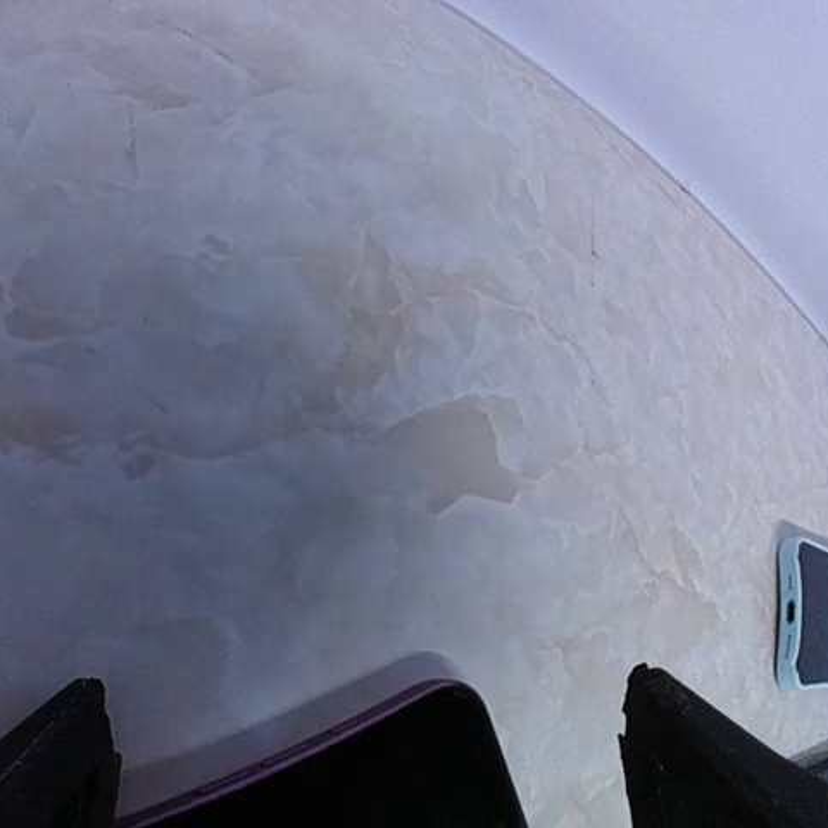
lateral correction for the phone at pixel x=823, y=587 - Right
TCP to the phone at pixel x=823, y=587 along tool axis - 4.5 in
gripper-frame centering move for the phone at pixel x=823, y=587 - Right by 9.4 in, down by 3.9 in
